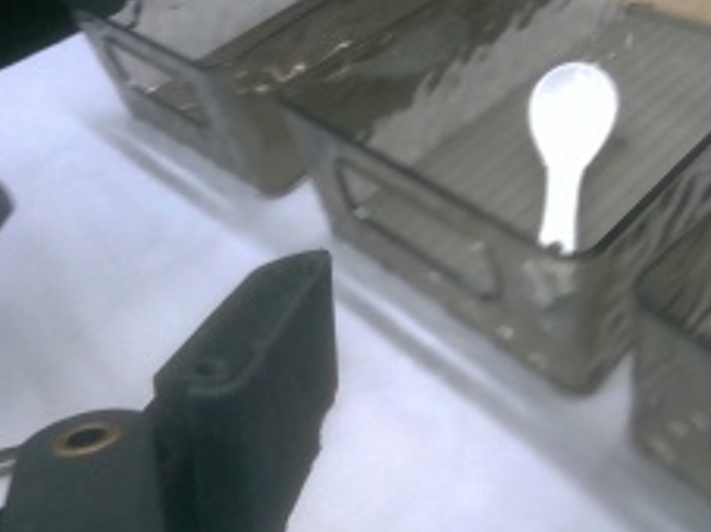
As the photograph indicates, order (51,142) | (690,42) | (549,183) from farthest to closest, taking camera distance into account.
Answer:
(51,142)
(690,42)
(549,183)

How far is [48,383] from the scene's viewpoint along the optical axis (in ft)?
1.00

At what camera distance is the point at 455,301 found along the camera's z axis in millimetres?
262

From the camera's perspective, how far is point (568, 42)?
37.9 centimetres

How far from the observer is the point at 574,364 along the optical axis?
0.22m

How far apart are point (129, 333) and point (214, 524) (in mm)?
255

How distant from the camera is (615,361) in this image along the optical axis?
236mm

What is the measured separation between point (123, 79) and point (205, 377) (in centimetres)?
36.4

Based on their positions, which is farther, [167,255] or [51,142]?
[51,142]

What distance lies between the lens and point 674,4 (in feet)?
1.26

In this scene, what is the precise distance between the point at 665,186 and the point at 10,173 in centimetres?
36.8

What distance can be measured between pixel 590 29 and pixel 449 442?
10.82 inches

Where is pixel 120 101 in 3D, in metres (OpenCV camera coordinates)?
(-0.143, -0.103, 0.454)

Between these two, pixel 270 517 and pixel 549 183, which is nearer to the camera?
pixel 270 517

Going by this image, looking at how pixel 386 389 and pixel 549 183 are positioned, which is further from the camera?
pixel 549 183

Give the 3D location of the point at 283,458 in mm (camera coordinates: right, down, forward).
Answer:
(-8, 22, 81)

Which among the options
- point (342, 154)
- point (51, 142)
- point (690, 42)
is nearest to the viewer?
point (342, 154)

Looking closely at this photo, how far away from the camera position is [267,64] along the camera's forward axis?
0.32 meters

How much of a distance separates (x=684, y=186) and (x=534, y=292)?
0.195ft

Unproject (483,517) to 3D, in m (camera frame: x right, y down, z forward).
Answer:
(0.042, 0.082, 0.218)

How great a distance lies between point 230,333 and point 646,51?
1.186ft

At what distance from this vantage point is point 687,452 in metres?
0.19

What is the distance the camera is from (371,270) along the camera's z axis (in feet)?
1.00
